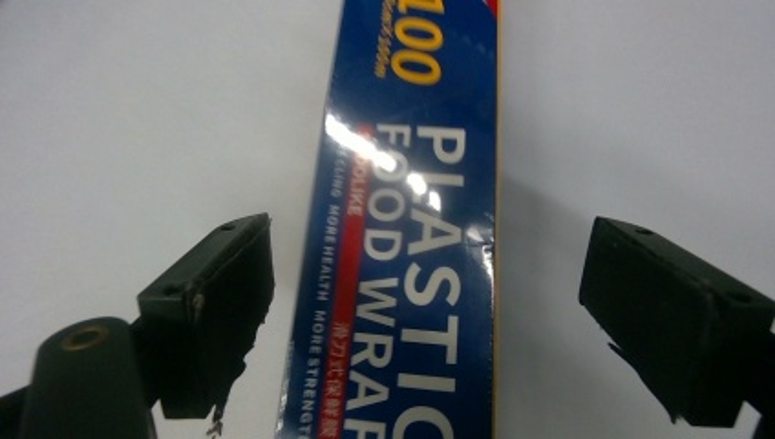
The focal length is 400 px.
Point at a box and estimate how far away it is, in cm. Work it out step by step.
Location: (412, 227)
Edges: (310, 218), (492, 221)
Size in the image = √((492 − 310)² + (221 − 218)²) = 182 px
True size ≈ 5.0 cm
Distance from the camera = focal length × true size / size in the image = 400 × 5.0 / 182 = 11.0 cm
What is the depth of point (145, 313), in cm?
6.3
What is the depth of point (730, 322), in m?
0.062
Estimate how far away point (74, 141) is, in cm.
18.3
